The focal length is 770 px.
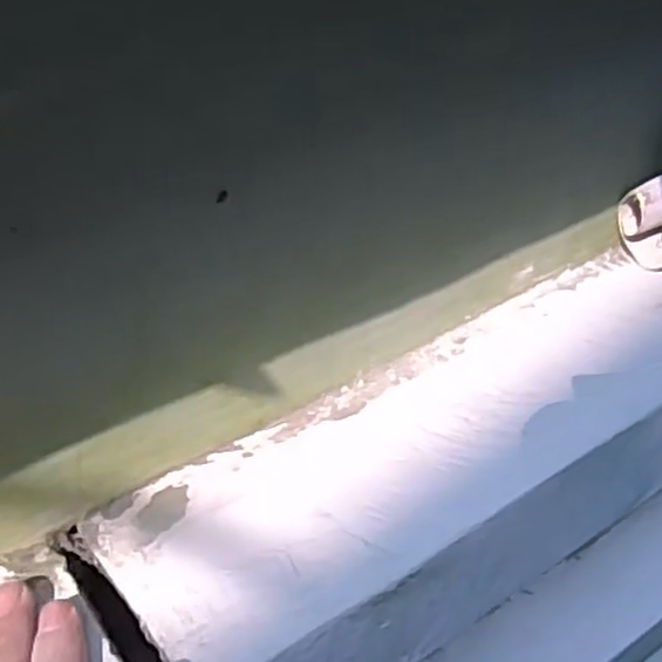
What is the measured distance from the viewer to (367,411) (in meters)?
0.310

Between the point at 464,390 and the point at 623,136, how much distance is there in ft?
0.432

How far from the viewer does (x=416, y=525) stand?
0.262 m

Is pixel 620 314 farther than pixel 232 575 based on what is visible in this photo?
Yes

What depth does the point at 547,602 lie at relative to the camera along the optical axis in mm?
534

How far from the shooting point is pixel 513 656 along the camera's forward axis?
50.5 centimetres

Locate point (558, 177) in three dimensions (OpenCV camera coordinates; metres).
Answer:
(0.098, -0.062, 0.336)

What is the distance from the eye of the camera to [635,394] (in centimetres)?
30.2

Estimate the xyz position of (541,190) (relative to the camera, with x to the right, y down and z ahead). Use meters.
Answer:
(0.091, -0.057, 0.335)

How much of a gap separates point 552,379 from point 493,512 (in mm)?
75

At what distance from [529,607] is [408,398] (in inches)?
11.92

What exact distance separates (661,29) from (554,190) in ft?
0.234

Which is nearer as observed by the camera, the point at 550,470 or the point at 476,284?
the point at 550,470

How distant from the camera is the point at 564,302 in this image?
1.155 ft

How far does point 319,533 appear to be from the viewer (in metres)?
0.265

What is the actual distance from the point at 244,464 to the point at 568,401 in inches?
5.12

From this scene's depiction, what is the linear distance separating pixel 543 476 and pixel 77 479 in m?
0.162

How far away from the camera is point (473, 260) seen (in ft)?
1.090

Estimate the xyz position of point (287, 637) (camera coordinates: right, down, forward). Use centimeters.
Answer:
(-1.4, 9.8, 23.7)

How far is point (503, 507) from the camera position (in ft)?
0.874
